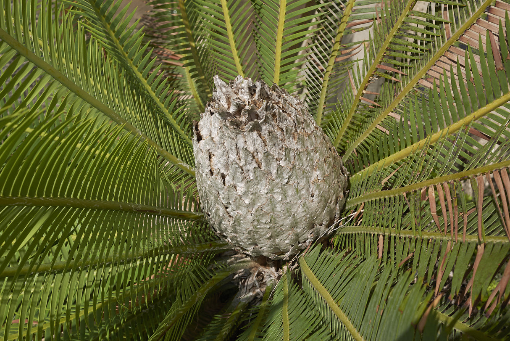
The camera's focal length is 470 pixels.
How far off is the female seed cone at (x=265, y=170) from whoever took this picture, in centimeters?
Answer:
65.2
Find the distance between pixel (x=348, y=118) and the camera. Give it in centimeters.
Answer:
84.3
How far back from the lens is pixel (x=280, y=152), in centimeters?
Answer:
65.1
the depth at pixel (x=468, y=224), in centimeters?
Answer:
58.1
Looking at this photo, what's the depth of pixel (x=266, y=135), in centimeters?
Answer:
63.6
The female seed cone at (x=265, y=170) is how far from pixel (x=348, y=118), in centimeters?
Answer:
26.4
